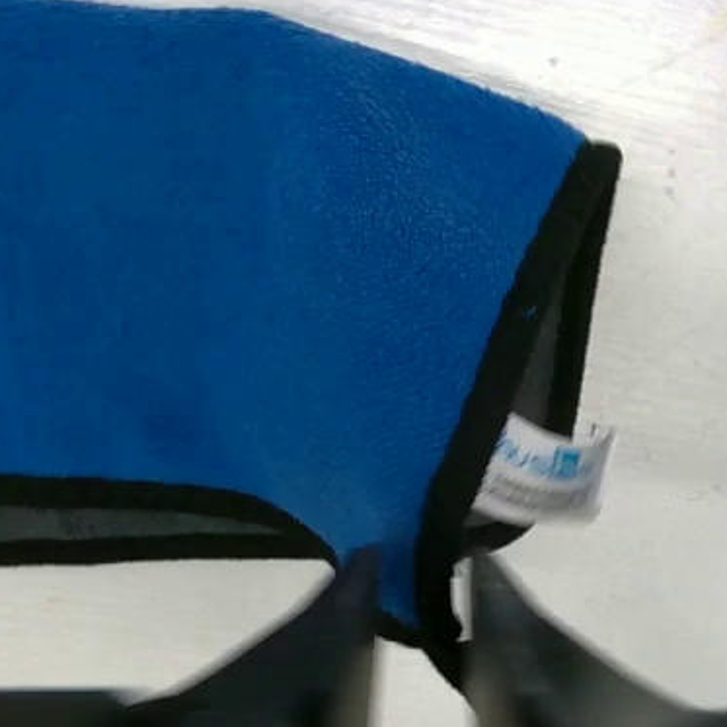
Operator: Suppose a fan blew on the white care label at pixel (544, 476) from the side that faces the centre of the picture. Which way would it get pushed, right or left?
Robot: right
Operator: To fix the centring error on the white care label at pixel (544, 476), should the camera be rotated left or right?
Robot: right
